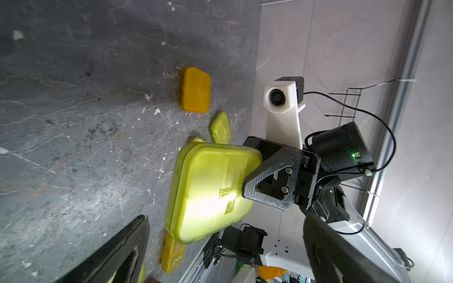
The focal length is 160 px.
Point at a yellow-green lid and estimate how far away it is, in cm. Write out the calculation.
Position in the image: (208, 204)
Opposite edges: (205, 236), (221, 144)
Apparent size = √((221 - 205)² + (236 - 144)²) = 93 px
Real size ≈ 6.8 cm
Distance = focal length · real size / apparent size = 160 · 6.8 / 93 = 11.7 cm
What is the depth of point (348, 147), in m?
0.216
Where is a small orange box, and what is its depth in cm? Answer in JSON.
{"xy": [195, 85], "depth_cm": 27.2}
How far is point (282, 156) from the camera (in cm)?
16.8
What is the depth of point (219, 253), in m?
0.514
